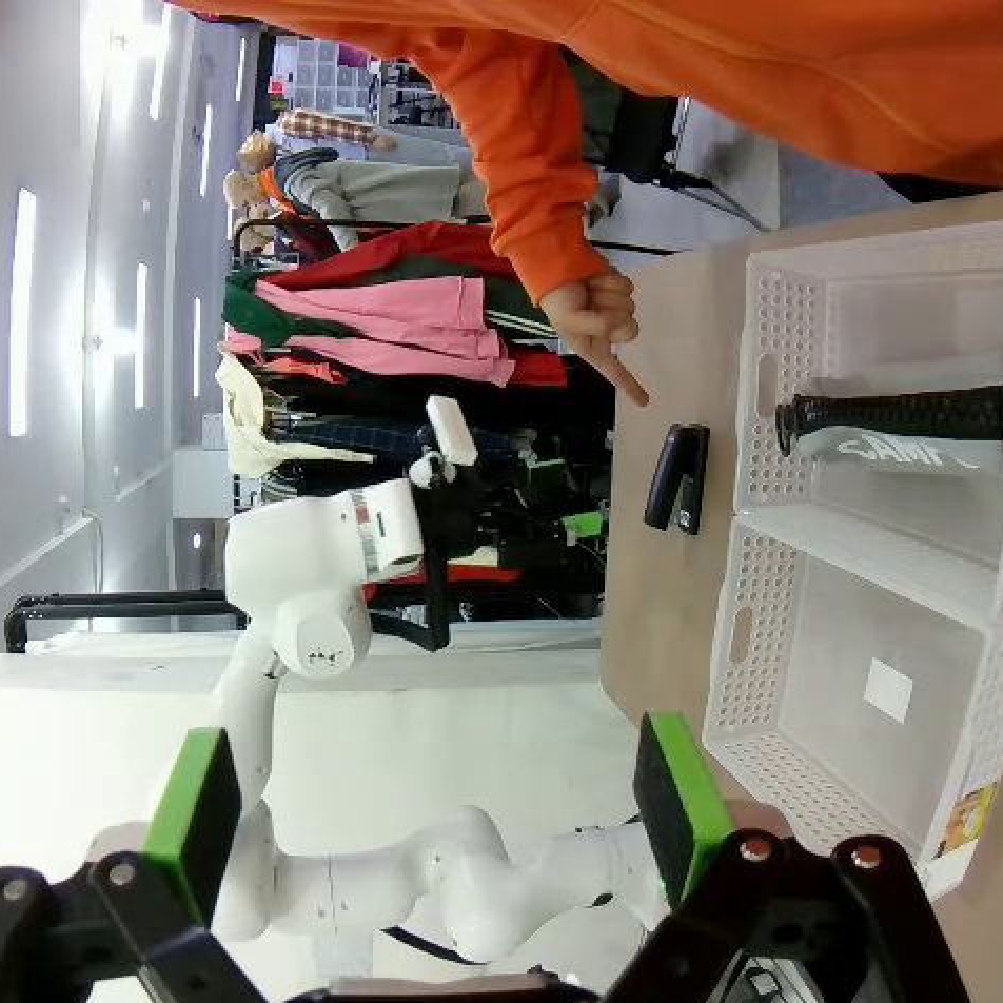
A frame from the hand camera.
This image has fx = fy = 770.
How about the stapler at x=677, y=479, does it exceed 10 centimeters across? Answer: No.
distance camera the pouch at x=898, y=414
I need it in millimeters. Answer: 389 millimeters.
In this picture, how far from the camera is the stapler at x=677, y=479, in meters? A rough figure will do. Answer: 0.78 meters.
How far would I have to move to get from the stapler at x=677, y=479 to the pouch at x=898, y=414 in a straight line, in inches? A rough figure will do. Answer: 15 inches.
